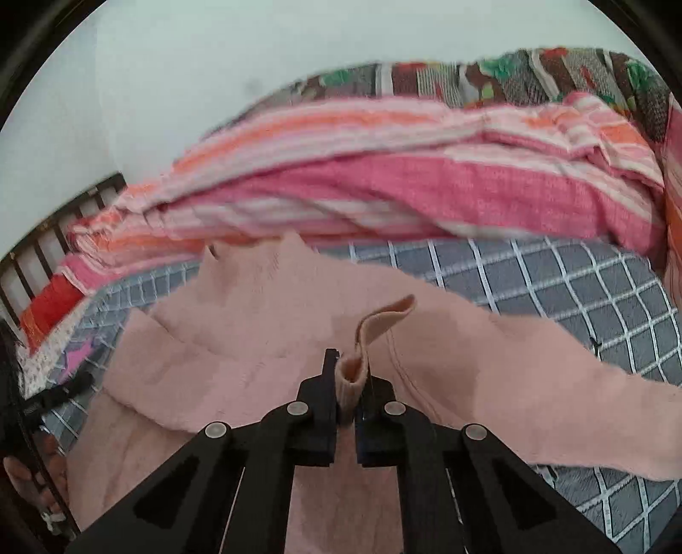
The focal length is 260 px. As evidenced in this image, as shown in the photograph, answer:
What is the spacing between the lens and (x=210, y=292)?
299 mm

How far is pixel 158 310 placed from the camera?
0.999 ft

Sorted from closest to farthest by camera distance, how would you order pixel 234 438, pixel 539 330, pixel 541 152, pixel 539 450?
pixel 234 438 < pixel 539 450 < pixel 539 330 < pixel 541 152

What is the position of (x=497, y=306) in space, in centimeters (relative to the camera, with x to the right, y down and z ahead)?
(13.1, 1.4, 20.1)

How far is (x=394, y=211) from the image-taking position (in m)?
0.277

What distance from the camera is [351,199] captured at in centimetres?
28.6

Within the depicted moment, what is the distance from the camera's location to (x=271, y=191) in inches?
12.28

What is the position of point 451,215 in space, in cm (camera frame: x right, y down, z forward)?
(11.2, -7.9, 25.5)

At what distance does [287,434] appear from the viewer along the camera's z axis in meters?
0.067

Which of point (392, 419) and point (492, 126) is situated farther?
point (492, 126)

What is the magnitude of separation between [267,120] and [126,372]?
39.3 centimetres

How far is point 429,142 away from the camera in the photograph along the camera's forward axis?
0.244 metres

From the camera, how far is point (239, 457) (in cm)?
6.4

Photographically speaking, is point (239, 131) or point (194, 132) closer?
point (239, 131)

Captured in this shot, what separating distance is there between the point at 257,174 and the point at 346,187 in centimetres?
12.7

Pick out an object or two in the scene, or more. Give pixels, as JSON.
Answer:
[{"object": "grid blanket", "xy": [576, 273]}]

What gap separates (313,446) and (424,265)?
0.214 metres

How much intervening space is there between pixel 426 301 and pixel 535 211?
0.538 feet
